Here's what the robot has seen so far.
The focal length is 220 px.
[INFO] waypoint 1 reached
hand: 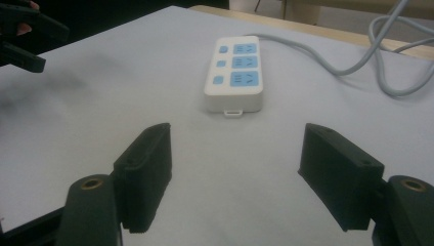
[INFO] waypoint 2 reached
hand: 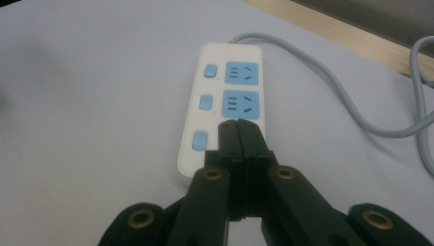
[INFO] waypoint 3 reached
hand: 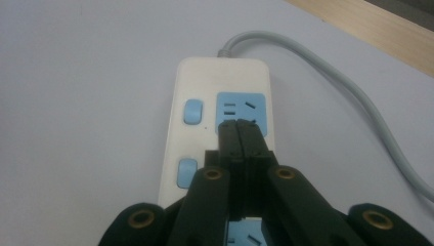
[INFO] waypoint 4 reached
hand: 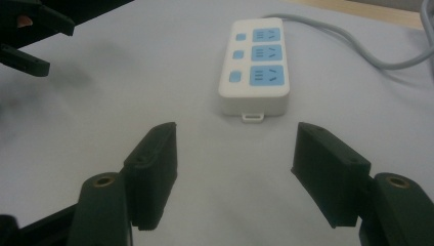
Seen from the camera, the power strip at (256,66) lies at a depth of 245 mm.
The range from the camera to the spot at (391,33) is 301 mm.
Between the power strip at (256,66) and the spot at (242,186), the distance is 131 mm.
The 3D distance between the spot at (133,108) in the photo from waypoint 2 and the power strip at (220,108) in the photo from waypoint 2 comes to 103 mm.
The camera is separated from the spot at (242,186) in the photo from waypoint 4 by 188 mm.
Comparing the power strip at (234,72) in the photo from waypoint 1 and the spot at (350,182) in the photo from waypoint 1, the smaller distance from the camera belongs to the spot at (350,182) in the photo from waypoint 1.
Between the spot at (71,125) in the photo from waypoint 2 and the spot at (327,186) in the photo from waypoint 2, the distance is 259 mm.
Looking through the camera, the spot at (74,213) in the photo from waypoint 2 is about 183 mm away.
